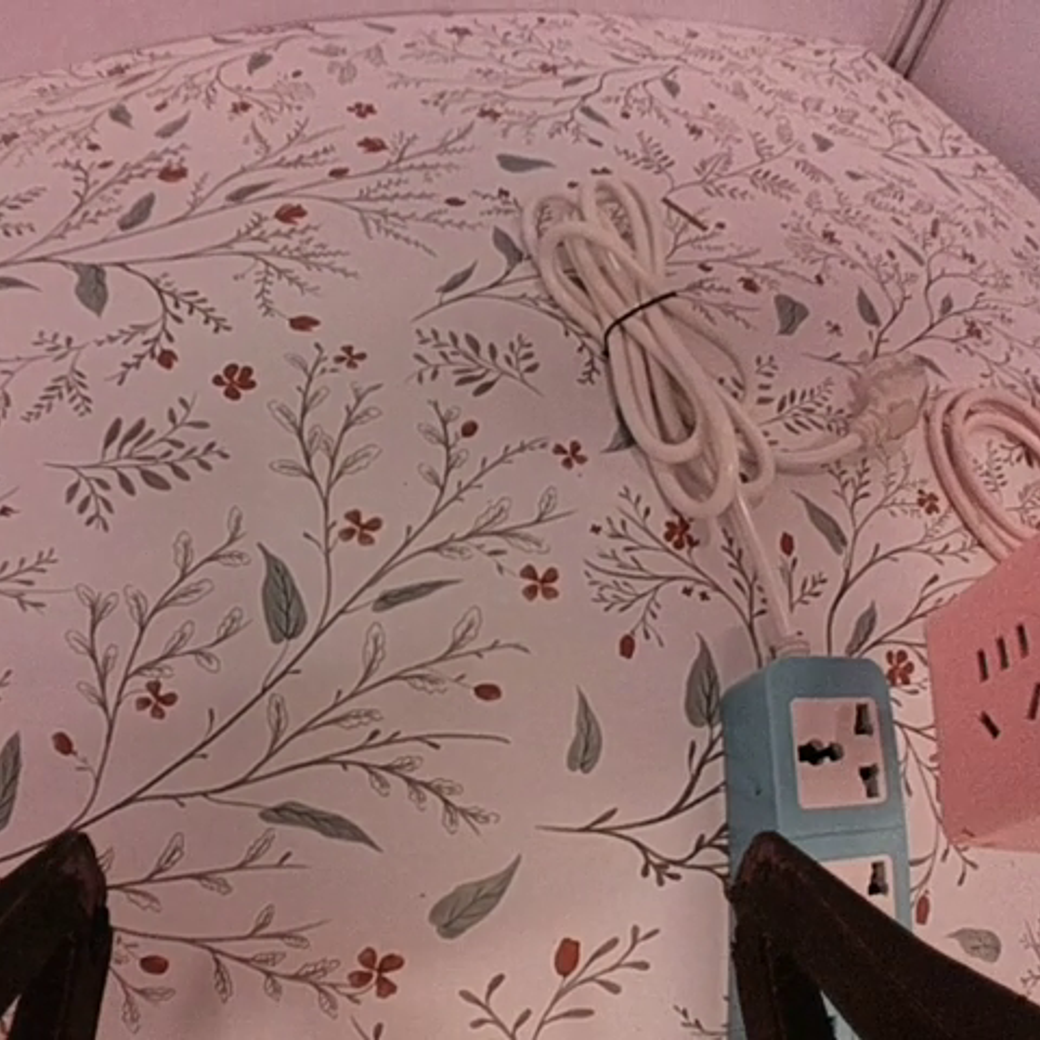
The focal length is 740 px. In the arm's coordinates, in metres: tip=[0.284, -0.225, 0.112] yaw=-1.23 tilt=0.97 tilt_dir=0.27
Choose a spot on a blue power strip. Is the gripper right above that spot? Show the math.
Blue power strip: pixel (807, 724)
Spot straight below the gripper: (381, 899)
Error right in the picture ≈ 0.123 m
Error up in the picture ≈ 0.041 m
Picture right, in the arm's axes = (cos(yaw), sin(yaw)) = (cos(-1.23), sin(-1.23)) = (0.334, -0.942)
Picture up, in the arm's axes = (-sin(yaw), cos(yaw)) = (0.942, 0.334)
Move = error right · picture right + error up · picture up = 0.123 · (0.334, -0.942) + 0.041 · (0.942, 0.334) = (0.080, -0.102) m
New position = tip + move = (0.284, -0.225) + (0.080, -0.102) = (0.364, -0.327) m
Distance to move = √(0.080² + (-0.102)²) = 0.130 m
Lined up (within 0.02 m)? 0.130 ≥ 0.02, so no
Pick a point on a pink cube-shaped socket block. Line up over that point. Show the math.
Pink cube-shaped socket block: pixel (1023, 648)
Spot straight below the gripper: (381, 899)
Error right in the picture ≈ 0.126 m
Error up in the picture ≈ 0.033 m
Picture right, in the arm's axes = (cos(yaw), sin(yaw)) = (cos(-1.23), sin(-1.23)) = (0.334, -0.942)
Picture up, in the arm's axes = (-sin(yaw), cos(yaw)) = (0.942, 0.334)
Move = error right · picture right + error up · picture up = 0.126 · (0.334, -0.942) + 0.033 · (0.942, 0.334) = (0.073, -0.108) m
New position = tip + move = (0.284, -0.225) + (0.073, -0.108) = (0.357, -0.333) m
Distance to move = √(0.073² + (-0.108)²) = 0.130 m
Already lined up (within 0.02 m)? 0.130 ≥ 0.02, so no
